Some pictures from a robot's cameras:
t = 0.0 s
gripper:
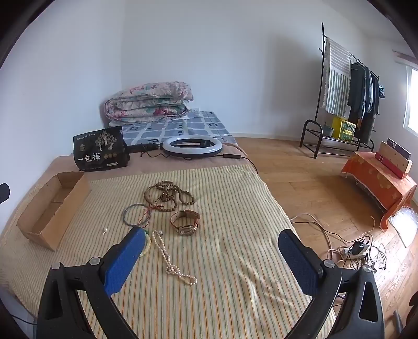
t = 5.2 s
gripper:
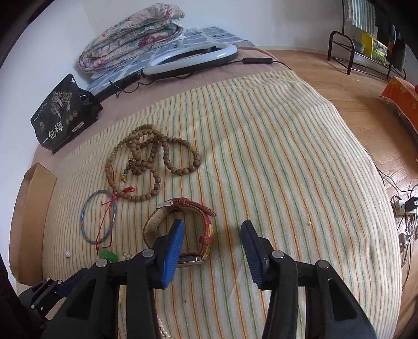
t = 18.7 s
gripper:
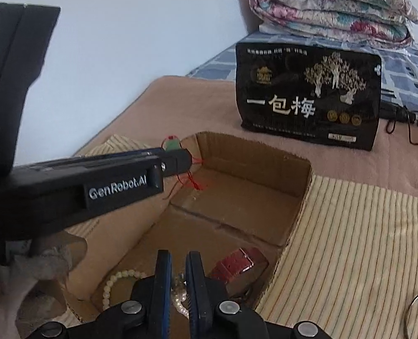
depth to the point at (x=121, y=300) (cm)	23.2
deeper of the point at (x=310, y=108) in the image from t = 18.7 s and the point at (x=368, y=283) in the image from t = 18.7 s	point at (x=310, y=108) in the image from t = 18.7 s
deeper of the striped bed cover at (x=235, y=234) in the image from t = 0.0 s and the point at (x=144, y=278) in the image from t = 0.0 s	striped bed cover at (x=235, y=234) in the image from t = 0.0 s
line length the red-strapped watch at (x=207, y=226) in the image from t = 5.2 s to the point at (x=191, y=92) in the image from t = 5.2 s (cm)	22.0
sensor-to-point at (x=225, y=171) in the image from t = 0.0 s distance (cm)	52.1
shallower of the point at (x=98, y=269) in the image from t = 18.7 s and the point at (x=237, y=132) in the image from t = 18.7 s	point at (x=98, y=269) in the image from t = 18.7 s
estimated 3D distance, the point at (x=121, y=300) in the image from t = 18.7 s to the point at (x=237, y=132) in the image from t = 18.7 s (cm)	32.1
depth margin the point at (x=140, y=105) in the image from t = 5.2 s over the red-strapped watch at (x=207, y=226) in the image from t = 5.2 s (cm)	15.3
